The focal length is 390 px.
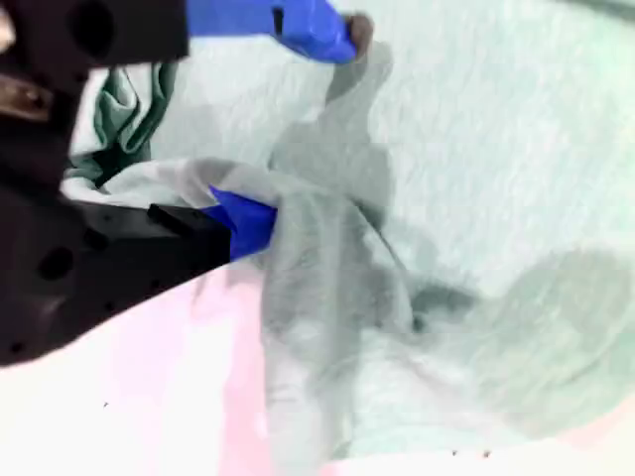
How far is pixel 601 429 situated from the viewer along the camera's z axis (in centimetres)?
6.6
